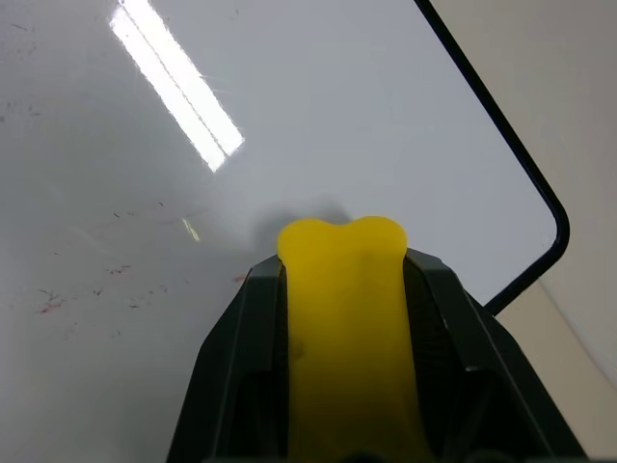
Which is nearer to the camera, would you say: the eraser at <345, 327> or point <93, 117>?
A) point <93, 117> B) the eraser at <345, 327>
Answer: B
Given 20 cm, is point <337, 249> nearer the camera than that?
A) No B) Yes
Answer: B
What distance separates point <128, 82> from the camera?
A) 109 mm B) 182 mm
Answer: A
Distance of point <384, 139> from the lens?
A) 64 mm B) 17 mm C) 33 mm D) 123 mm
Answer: D
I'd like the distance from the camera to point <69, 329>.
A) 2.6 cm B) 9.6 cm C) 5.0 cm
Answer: B
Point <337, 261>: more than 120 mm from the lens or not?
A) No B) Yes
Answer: A
